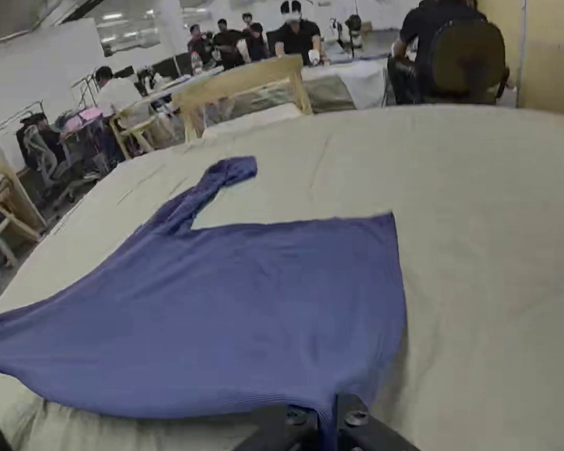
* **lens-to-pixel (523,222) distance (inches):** 13.4
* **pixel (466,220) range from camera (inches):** 15.0
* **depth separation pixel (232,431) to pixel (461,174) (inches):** 9.8
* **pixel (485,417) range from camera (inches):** 6.9
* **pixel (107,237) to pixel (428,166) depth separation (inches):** 5.8
